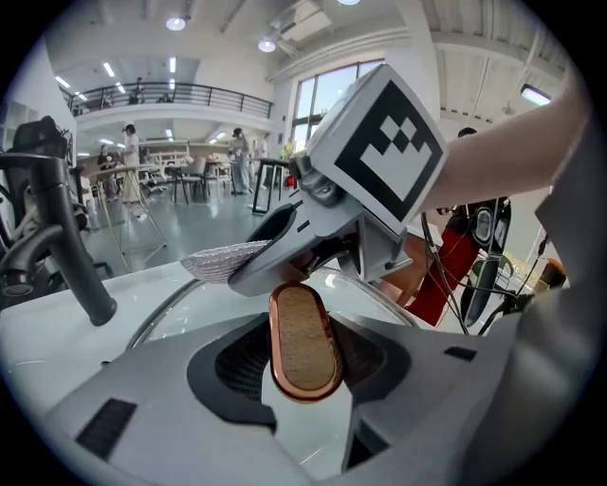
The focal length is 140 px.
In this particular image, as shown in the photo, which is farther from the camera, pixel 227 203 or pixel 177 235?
pixel 227 203

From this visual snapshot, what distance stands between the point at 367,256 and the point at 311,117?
5.60 metres

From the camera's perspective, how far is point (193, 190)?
2.52 metres

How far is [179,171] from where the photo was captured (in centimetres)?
182.1

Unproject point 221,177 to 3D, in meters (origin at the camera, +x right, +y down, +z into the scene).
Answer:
(-1.490, -1.198, 2.422)

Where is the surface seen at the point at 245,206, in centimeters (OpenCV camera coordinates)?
(-87.7, -53.5, 221.0)

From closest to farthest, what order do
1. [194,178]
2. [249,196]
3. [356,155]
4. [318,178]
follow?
[356,155]
[318,178]
[194,178]
[249,196]

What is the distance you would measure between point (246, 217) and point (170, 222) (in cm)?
93.3

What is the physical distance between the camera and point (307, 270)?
0.12 metres

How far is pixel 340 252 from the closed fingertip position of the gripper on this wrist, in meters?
0.05

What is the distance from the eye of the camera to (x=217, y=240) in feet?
3.87

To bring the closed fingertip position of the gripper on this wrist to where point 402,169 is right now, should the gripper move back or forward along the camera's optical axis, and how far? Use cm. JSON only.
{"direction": "back", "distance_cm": 2.6}

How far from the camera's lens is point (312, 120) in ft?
12.84

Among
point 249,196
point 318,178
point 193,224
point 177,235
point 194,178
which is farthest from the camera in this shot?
point 249,196

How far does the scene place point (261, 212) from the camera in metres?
1.96

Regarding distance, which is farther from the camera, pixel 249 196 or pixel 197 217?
pixel 249 196

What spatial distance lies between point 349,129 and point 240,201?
267.9 centimetres

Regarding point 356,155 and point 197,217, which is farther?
point 197,217

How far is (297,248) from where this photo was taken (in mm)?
104

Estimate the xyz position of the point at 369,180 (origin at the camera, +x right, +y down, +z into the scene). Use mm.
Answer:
(45, -38, 83)

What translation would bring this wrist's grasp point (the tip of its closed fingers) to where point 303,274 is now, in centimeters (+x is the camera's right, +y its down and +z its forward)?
(-0.5, -2.4, 0.7)

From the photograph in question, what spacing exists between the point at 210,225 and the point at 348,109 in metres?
1.70

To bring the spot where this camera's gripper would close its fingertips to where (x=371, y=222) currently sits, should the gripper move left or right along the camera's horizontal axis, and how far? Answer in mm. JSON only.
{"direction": "right", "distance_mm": 42}

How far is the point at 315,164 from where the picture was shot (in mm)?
81

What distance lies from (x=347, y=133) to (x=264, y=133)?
258.27 inches

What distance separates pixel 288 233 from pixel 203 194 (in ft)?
9.97

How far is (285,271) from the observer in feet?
0.37
